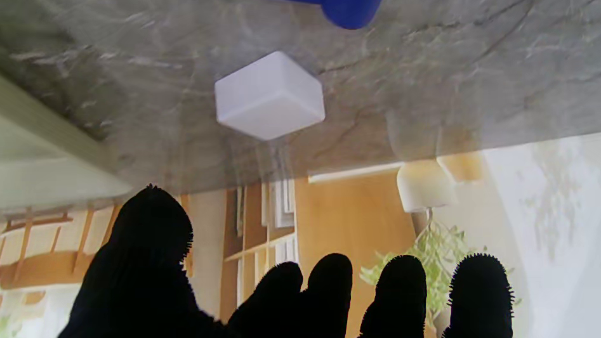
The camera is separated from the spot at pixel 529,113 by 38.3 cm.
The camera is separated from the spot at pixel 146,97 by 25.7 cm.
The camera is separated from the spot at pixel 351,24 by 16.9 cm.
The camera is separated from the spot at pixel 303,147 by 39.8 cm.
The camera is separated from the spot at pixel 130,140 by 32.6 cm.
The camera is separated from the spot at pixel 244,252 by 48.3 cm.
